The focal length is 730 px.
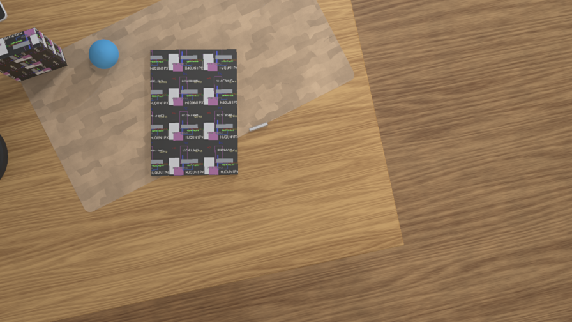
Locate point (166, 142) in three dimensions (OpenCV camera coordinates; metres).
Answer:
(-0.232, -0.035, 1.423)

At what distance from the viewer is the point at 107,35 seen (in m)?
1.441

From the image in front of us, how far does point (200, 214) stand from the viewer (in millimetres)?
1429

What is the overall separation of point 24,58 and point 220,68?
36.3 centimetres

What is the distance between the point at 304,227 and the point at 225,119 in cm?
26.2

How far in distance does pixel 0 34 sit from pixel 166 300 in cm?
90.1

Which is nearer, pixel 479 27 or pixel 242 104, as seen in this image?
pixel 242 104

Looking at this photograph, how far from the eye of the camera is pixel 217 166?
142.5 cm

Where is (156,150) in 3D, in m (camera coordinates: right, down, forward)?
(-0.252, -0.020, 1.421)

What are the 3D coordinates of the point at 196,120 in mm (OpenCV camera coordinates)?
(-175, -79, 1428)

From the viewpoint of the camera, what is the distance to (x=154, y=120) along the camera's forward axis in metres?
1.425

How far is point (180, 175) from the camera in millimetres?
1422

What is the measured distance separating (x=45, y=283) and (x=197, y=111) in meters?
0.443

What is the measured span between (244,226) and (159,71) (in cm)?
34.6

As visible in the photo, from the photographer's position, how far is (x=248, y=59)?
1.450 meters

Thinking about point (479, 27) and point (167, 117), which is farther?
point (479, 27)

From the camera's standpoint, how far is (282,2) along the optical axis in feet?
4.785

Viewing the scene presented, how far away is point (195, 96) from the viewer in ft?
4.693

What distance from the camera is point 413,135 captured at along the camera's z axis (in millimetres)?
2084

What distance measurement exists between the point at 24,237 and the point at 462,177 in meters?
1.215

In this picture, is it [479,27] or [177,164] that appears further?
[479,27]
